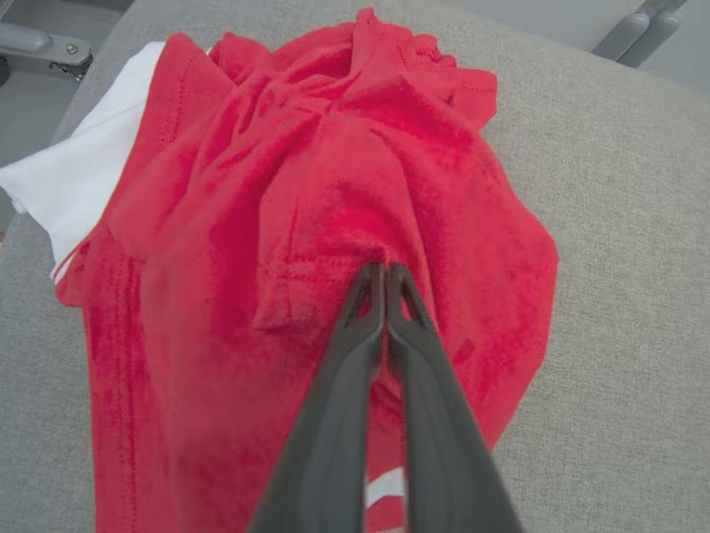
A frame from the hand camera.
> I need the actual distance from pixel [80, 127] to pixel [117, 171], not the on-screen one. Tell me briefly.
Approximately 0.046 m.
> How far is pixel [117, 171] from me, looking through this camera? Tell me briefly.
0.186 m or so.
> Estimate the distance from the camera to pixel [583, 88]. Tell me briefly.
Roughly 0.247 m.
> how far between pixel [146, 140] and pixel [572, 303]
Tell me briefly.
Best guess: 0.237 m.
